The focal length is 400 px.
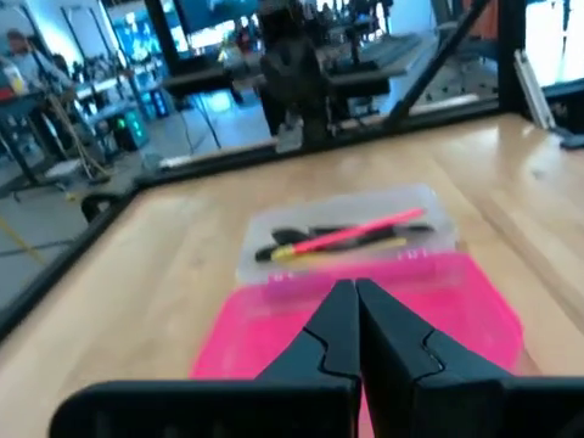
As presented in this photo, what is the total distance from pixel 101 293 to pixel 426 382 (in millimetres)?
514

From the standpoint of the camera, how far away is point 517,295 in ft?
1.049

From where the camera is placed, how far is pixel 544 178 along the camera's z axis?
1.549 ft

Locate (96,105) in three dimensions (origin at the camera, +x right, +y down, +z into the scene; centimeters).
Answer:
(-214.9, -125.4, 446.8)

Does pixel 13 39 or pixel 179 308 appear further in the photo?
pixel 13 39

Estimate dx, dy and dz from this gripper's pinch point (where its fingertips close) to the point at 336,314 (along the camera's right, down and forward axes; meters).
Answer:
(-0.007, 0.000, -0.027)

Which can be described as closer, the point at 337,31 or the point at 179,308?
the point at 179,308

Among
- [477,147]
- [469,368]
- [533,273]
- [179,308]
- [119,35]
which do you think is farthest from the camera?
[119,35]

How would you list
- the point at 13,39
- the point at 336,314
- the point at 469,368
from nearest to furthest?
the point at 469,368
the point at 336,314
the point at 13,39

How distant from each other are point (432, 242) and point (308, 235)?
5.69 inches

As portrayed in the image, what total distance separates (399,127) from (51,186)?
4.647m

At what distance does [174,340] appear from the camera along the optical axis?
387 mm

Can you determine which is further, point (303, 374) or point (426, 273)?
point (426, 273)

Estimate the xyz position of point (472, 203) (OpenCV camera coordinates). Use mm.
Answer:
(218, -18, 463)

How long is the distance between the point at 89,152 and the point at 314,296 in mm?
4637

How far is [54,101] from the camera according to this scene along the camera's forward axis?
3996mm

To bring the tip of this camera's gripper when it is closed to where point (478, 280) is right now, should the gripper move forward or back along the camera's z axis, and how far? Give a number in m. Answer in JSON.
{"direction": "forward", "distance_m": 0.220}

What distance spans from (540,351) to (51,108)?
4.746 m

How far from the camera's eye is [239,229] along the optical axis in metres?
0.562

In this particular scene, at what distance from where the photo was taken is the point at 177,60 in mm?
1224

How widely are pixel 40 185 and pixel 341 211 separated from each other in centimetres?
462.9

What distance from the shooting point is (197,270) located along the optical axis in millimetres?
490

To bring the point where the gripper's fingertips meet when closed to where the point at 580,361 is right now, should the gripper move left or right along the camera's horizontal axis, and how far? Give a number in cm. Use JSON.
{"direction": "right", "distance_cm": 18.1}

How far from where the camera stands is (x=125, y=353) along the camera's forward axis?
387 mm

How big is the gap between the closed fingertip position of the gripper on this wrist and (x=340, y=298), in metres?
0.019

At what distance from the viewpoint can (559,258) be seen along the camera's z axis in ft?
1.128

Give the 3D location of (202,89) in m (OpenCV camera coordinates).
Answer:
(-0.272, -0.396, 1.225)
